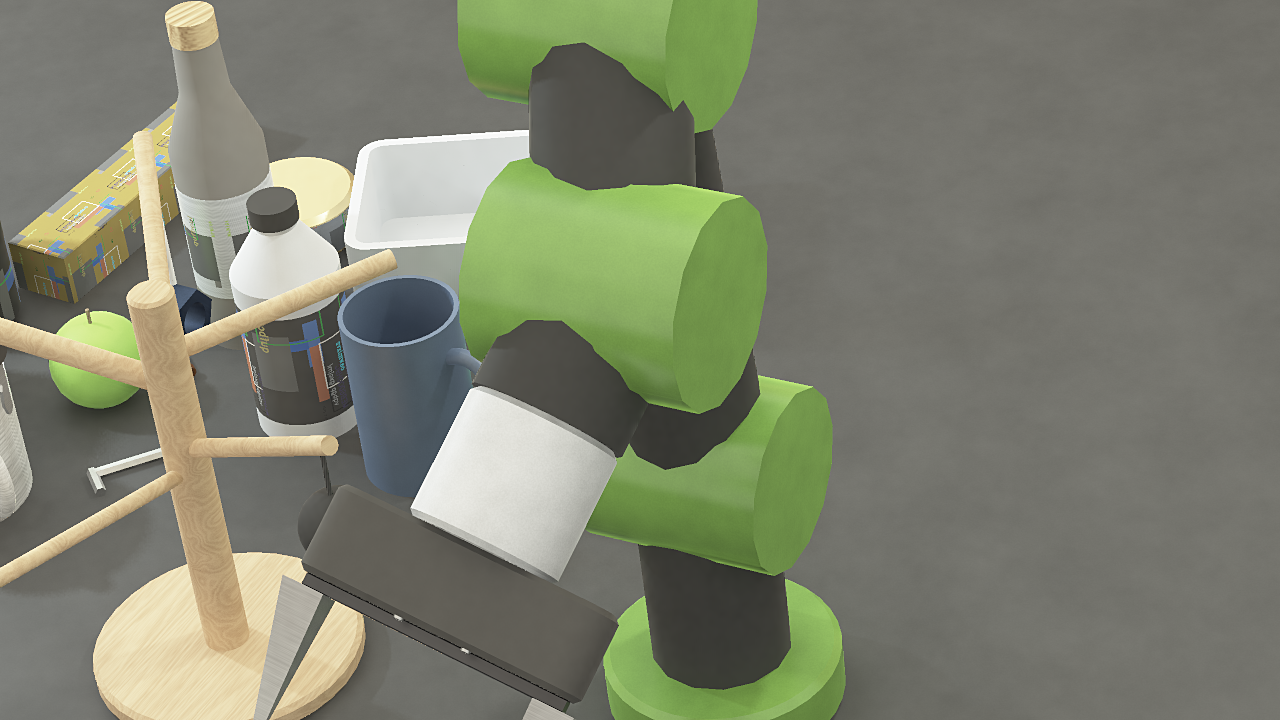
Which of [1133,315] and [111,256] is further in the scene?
[111,256]

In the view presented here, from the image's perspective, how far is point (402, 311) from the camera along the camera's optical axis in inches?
85.46

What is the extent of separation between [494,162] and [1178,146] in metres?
0.45

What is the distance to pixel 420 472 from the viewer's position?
2156 mm

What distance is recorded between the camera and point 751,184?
2400 millimetres

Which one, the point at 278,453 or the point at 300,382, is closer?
the point at 278,453

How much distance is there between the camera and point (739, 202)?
163.4 centimetres

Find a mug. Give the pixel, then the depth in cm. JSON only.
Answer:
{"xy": [404, 374], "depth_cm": 211.3}

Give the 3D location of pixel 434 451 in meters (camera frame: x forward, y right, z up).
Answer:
(2.149, -0.122, -0.054)

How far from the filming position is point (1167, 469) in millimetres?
2115

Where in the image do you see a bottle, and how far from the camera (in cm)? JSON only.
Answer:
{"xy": [301, 340], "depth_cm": 217.5}

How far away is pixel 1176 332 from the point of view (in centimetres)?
222.1

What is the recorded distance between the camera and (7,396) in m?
1.98

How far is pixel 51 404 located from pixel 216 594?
30.7 centimetres

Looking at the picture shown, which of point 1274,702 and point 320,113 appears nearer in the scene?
point 1274,702

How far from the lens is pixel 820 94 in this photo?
8.135 ft

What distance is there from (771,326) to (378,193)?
0.29 m

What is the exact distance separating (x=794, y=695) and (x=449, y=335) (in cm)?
32.6

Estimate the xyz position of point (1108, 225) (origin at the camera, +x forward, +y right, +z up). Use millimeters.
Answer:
(2320, 299, 86)
